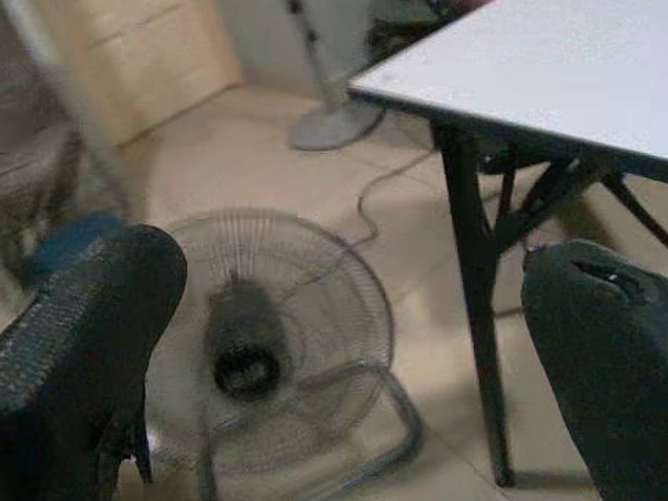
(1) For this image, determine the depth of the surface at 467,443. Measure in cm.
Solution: 92.8
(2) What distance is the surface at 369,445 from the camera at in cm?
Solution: 97.9
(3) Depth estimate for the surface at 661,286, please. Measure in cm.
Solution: 7.6
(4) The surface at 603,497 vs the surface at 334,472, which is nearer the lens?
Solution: surface at 603,497
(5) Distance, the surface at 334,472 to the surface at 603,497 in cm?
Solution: 94.1
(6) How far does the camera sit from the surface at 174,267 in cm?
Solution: 9.7
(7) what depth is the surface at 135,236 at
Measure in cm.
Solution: 9.2
